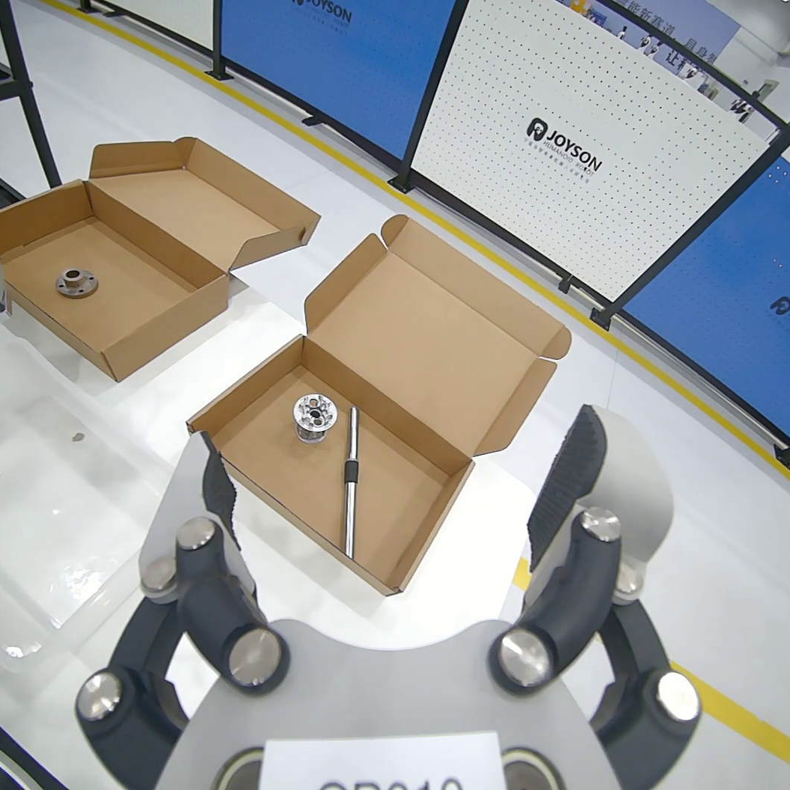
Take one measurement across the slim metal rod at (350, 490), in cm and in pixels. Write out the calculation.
Real size ≈ 19.8 cm
Edge pixels: (347, 555), (354, 406)
Apparent size = √((354 − 347)² + (555 − 406)²) = 149 px
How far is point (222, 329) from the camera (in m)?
0.557
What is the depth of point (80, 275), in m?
0.505
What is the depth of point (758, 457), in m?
1.641
